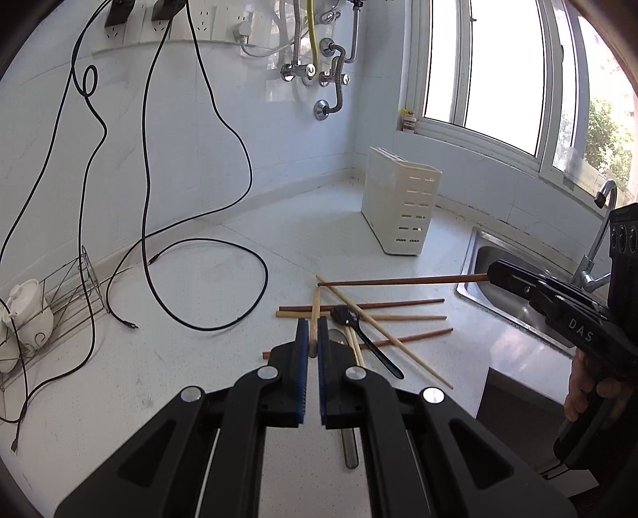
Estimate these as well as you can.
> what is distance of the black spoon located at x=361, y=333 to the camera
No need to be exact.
That's 28 cm.
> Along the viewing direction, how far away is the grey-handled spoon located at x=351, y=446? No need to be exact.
The depth is 18 cm.
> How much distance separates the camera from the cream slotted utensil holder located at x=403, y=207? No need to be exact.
Roughly 38 cm from the viewpoint.
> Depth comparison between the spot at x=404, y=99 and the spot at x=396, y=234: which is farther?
The spot at x=404, y=99 is the more distant one.
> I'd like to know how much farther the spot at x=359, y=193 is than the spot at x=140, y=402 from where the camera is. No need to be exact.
Depth difference is 54 cm.
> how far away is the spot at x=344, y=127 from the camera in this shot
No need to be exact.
The depth is 72 cm.
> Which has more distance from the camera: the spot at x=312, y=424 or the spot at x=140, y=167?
The spot at x=140, y=167 is more distant.
